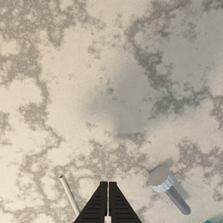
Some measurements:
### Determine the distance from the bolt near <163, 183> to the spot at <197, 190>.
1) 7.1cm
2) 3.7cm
1

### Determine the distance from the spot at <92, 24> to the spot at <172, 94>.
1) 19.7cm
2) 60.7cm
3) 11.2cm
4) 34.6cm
3

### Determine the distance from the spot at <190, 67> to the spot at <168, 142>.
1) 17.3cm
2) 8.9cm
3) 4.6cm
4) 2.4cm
2

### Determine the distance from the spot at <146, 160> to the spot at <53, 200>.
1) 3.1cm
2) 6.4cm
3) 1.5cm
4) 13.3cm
4

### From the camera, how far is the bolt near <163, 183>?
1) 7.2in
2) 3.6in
1

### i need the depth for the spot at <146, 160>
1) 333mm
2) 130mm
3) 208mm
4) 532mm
3

